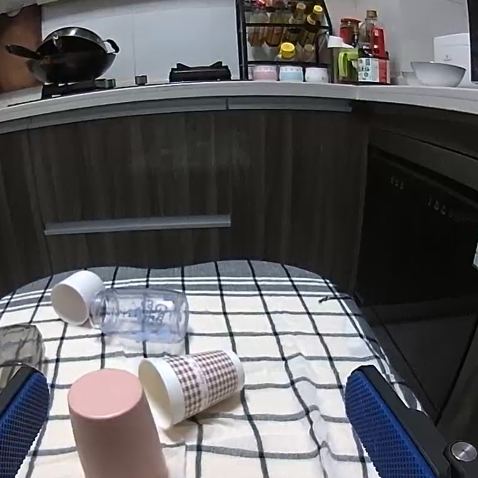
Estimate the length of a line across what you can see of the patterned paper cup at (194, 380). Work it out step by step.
Real size: about 5.7 cm
Endpoints: (182, 355), (207, 407)
Size in pixels = sqrt((207 - 182)^2 + (407 - 355)^2) = 58 px
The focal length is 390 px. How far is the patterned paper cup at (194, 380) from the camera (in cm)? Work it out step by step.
Distance = focal length * real size / size in pixels = 390 * 5.7 / 58 = 38.3 cm
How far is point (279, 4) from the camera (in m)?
1.173
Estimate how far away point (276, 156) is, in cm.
106.1
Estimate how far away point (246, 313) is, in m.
0.563
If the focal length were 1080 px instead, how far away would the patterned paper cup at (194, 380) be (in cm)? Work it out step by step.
Distance = focal length * real size / size in pixels = 1080 * 5.7 / 58 = 106.1 cm
